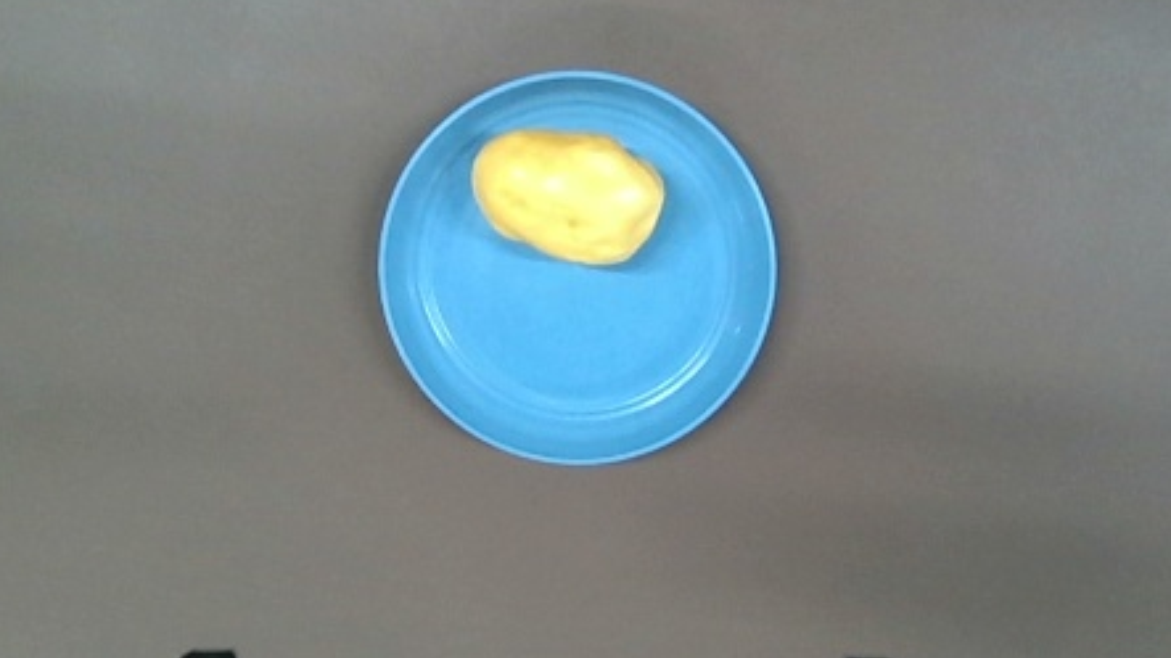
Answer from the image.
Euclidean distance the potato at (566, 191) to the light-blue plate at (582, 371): 105 millimeters
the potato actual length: 87 millimeters
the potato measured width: 58 millimeters
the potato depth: 470 millimeters
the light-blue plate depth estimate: 530 millimeters
